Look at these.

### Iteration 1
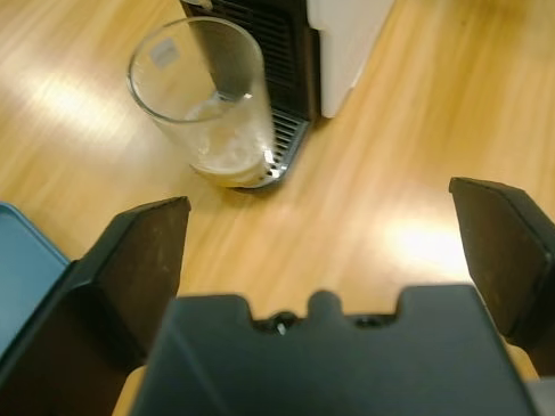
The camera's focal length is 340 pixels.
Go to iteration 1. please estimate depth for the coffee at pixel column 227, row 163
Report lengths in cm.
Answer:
22.6
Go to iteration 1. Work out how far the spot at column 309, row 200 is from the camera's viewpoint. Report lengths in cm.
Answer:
27.3

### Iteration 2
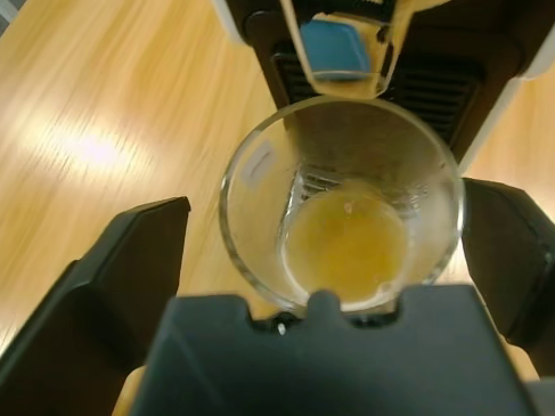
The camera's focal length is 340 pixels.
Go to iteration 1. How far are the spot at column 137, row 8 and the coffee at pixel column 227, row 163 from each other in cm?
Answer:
25.7
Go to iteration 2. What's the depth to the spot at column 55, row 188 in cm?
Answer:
26.4

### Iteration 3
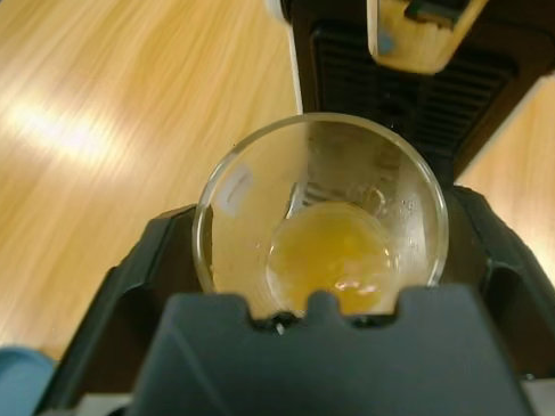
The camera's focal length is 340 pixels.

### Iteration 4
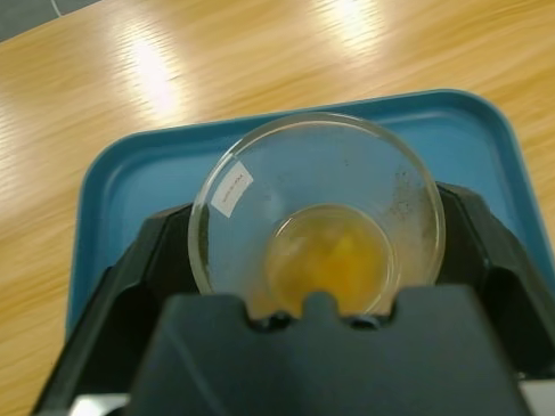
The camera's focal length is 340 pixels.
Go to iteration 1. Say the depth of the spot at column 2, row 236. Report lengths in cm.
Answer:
28.7
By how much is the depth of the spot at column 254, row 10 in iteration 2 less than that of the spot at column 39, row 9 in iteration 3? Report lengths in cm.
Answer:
21.6
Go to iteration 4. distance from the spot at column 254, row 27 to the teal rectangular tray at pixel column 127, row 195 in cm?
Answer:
13.9
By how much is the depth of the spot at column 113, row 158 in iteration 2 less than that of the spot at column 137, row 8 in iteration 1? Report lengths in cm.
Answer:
11.2
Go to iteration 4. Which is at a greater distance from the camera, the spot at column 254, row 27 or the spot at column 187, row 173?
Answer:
spot at column 254, row 27
